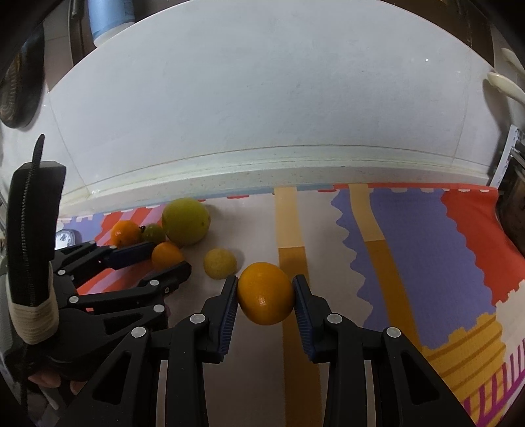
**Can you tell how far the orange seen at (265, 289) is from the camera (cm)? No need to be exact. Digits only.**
10

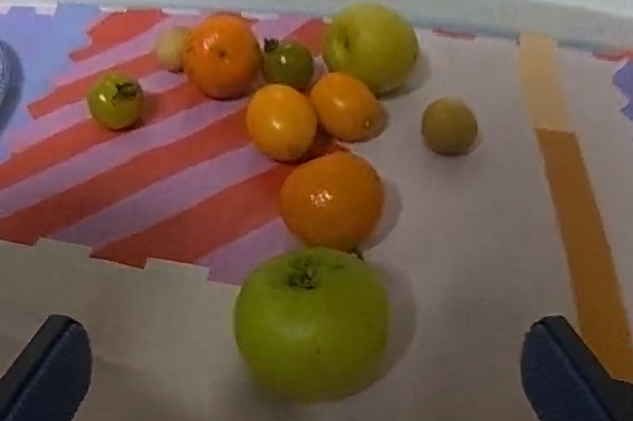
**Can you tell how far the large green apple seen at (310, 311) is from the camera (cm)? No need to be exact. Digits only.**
16

